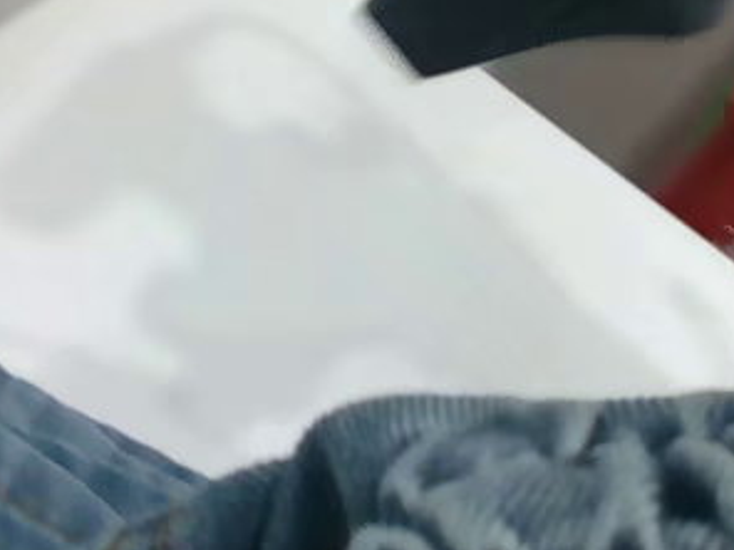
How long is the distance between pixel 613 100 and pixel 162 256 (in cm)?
96.7

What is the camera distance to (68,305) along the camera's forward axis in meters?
0.446

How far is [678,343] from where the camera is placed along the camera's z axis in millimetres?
553

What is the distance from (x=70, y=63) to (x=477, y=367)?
0.556 feet

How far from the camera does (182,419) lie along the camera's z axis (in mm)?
435

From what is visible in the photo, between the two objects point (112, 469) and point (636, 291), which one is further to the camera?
point (636, 291)

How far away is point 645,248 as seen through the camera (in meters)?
0.582

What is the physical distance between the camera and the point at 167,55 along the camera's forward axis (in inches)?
20.99

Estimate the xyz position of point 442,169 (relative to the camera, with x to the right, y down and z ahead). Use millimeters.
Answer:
(28, -39, 558)

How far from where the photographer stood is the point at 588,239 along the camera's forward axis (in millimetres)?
570

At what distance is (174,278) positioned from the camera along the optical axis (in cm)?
46.9

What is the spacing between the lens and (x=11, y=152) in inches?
18.69

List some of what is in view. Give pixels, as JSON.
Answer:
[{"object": "waistband", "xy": [606, 511]}]

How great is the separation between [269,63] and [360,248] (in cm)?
8.7

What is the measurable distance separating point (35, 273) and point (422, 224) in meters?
0.146

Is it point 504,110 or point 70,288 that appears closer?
point 70,288

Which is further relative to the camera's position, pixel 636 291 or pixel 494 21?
pixel 636 291

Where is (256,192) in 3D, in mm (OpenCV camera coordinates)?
(-37, -28, 510)
